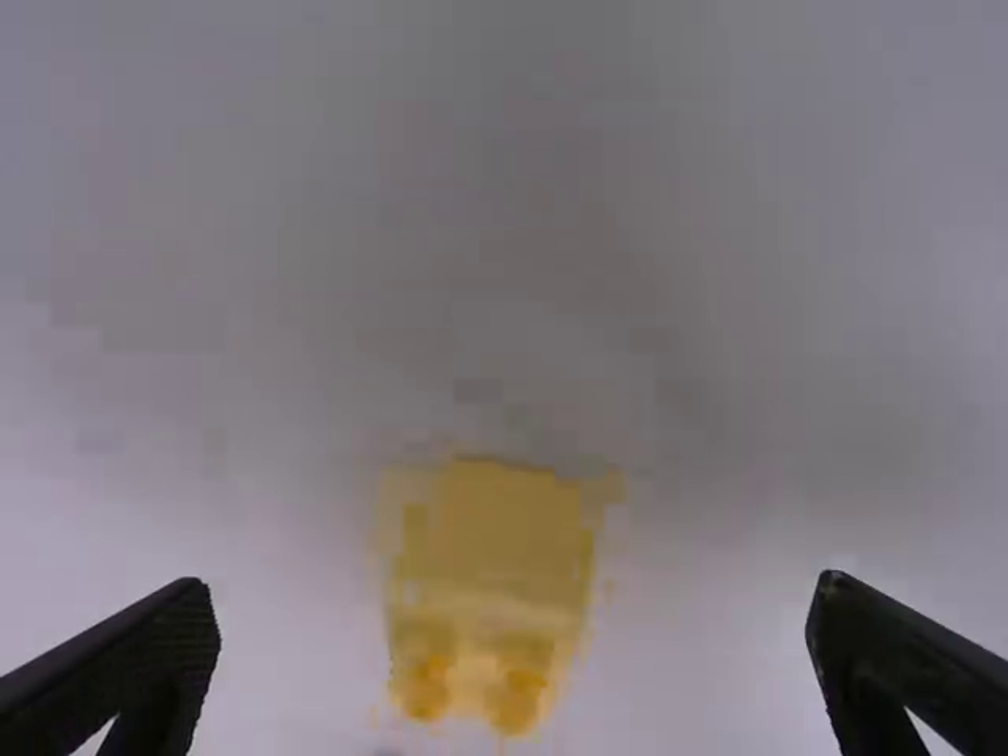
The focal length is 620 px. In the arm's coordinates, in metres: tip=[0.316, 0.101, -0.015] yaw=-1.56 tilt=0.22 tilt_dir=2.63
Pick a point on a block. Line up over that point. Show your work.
Block: at (496, 569)
Where the gripper would land: (521, 522)
Error right in the image ≈ -0.004 m
Error up in the image ≈ -0.006 m
Image right, in the arm's axes = (cos(yaw), sin(yaw)) = (cos(-1.56), sin(-1.56)) = (0.011, -1.000)
Image up, in the arm's axes = (-sin(yaw), cos(yaw)) = (1.000, 0.011)
Move = error right × image right + error up × image up = -0.004 × (0.011, -1.000) + (-0.006) × (1.000, 0.011) = (-0.006, 0.004) m
Target = tip + move = (0.316, 0.101) + (-0.006, 0.004) = (0.310, 0.105) m
Length of the move = √((-0.006)² + 0.004²) = 0.007 m
Lined up to begin with (within 0.02 m)? 0.007 < 0.02, so yes
